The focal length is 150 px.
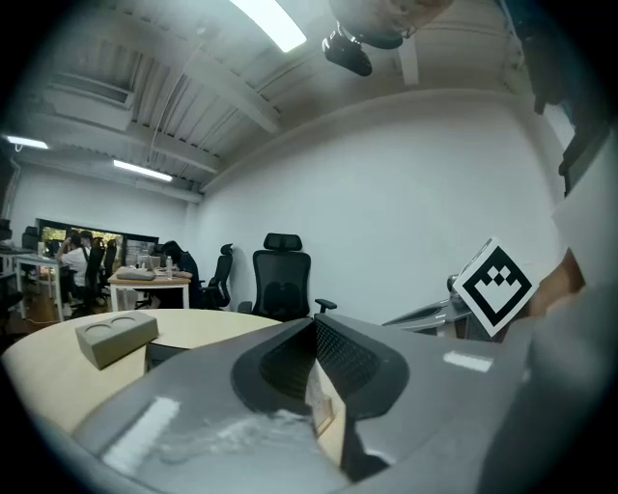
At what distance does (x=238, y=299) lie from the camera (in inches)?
76.60

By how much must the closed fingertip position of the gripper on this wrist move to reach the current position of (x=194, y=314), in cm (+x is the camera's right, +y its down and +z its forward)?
(-54.7, 27.3, 42.0)

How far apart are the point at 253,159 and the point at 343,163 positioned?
1541mm

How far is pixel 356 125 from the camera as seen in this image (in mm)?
1184

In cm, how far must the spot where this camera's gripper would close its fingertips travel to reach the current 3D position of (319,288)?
124.4

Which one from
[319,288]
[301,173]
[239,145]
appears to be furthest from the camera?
[239,145]

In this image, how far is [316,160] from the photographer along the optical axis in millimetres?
1405

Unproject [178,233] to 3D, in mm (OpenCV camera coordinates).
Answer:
(-3503, -263, 3054)

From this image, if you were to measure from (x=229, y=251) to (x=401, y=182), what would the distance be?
2215mm

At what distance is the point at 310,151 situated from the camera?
145.5 centimetres

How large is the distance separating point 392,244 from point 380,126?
109.9 cm

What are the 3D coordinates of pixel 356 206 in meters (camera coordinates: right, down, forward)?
(0.383, -0.311, 1.169)

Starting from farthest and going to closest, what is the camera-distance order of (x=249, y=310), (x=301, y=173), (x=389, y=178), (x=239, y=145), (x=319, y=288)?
(x=239, y=145) → (x=301, y=173) → (x=319, y=288) → (x=389, y=178) → (x=249, y=310)

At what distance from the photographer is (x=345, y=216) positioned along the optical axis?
1.219m

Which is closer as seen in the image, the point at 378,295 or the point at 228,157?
the point at 378,295

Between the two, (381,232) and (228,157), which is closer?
(381,232)

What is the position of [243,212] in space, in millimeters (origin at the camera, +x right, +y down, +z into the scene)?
(-981, -457, 1991)

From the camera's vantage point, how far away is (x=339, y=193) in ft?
4.127

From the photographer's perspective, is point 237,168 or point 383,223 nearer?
point 383,223

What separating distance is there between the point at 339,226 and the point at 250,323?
0.988 metres

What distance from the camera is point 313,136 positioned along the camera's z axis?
1447 millimetres

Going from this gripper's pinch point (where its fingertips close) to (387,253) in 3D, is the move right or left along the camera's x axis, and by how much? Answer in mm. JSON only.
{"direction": "right", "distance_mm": 571}

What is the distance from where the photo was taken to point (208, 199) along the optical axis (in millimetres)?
2859

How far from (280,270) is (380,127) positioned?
5.284 feet

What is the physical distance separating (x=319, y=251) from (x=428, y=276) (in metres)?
0.905

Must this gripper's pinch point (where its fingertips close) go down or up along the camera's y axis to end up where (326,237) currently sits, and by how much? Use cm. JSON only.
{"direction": "up", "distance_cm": 10.9}

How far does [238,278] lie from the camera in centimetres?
194.6
